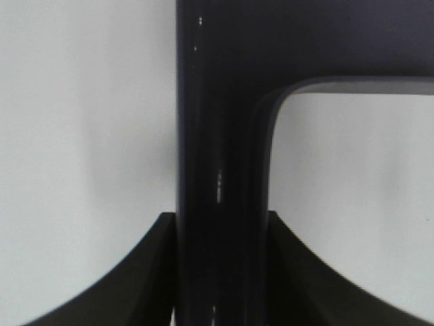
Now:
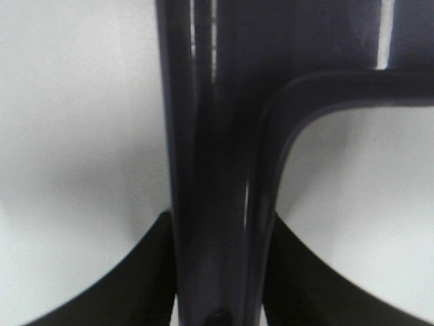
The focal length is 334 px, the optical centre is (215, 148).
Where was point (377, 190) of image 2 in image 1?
[343, 233]
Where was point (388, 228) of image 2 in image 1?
[355, 261]
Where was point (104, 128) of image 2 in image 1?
hidden
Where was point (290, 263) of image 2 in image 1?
on the gripper
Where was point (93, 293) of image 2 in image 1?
on the gripper
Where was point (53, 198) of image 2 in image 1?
hidden
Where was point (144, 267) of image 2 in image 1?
on the gripper
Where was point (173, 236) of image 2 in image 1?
on the gripper
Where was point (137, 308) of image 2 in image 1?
on the gripper
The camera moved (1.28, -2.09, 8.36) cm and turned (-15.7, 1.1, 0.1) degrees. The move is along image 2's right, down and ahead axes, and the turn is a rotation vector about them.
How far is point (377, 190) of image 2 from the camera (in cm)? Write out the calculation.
Match in image 1: (343, 233)
Lens distortion: small
With the camera's turn undone = (343, 233) rotated by (15.7, -1.1, -0.1) degrees = (332, 139)
Parallax in y = 139 − 190 = -51 px
Pixels from centre = 139 − 148 = -9 px
Depth = (focal length × move down − pixels from centre × move ahead) ÷ parallax = (334 × (-2.09) − (-9) × 8.36) ÷ (-51) = (-698.06 − (-75.24)) ÷ (-51) = -622.82 ÷ (-51) = 12.2 cm
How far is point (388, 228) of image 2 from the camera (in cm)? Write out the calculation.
Match in image 1: (355, 261)
Lens distortion: small
With the camera's turn undone = (355, 261) rotated by (15.7, -1.1, -0.1) degrees = (341, 165)
Parallax in y = 165 − 228 = -63 px
Pixels from centre = 165 − 148 = 17 px
Depth = (focal length × move down − pixels from centre × move ahead) ÷ parallax = (334 × (-2.09) − 17 × 8.36) ÷ (-63) = (-698.06 − 142.12) ÷ (-63) = -840.18 ÷ (-63) = 13.3 cm
